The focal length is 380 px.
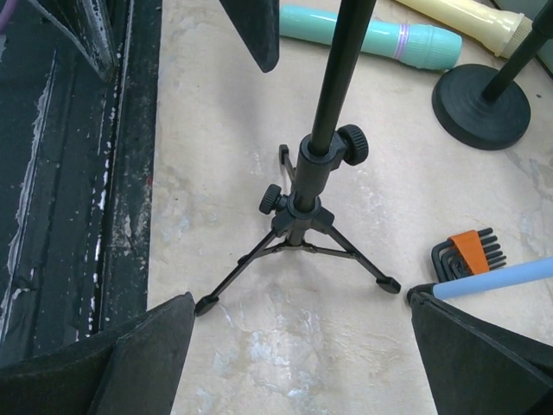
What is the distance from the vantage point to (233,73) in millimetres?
410

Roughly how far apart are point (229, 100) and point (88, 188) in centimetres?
15.8

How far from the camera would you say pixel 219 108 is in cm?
39.1

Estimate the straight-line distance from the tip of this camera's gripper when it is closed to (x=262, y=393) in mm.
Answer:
177

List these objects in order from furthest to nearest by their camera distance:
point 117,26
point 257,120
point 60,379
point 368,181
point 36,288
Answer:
point 117,26 → point 257,120 → point 368,181 → point 36,288 → point 60,379

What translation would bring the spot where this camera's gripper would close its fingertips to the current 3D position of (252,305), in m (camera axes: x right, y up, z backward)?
(-0.029, -0.044, -0.167)

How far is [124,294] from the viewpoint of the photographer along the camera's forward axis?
1.033ft

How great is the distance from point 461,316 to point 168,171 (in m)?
0.306

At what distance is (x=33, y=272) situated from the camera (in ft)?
1.028

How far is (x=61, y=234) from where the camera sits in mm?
327

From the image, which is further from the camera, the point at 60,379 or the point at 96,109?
the point at 96,109

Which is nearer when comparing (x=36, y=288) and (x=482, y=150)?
(x=36, y=288)

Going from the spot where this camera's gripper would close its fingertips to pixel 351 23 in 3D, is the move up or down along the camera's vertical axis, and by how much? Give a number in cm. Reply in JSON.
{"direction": "up", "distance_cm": 9.6}

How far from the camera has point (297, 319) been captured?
0.309 metres

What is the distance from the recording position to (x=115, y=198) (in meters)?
0.348

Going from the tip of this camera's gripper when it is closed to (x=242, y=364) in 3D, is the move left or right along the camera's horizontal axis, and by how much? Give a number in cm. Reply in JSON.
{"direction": "left", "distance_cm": 3.6}

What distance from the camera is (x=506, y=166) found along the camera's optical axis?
0.378 metres

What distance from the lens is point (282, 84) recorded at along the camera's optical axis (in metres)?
0.407

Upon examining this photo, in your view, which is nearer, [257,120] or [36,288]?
[36,288]

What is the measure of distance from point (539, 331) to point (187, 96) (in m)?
0.404

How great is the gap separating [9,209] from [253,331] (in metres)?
0.229

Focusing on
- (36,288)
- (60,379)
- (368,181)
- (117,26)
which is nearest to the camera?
(60,379)

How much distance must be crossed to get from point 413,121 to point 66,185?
1.130 ft

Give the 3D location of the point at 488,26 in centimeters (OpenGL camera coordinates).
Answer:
(24.7, 21.1, -41.6)

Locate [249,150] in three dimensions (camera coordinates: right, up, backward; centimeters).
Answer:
(-2.6, 5.6, -37.3)

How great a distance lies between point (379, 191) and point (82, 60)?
1.091 feet

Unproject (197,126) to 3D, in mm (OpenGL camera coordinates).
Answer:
(-78, 80, -382)
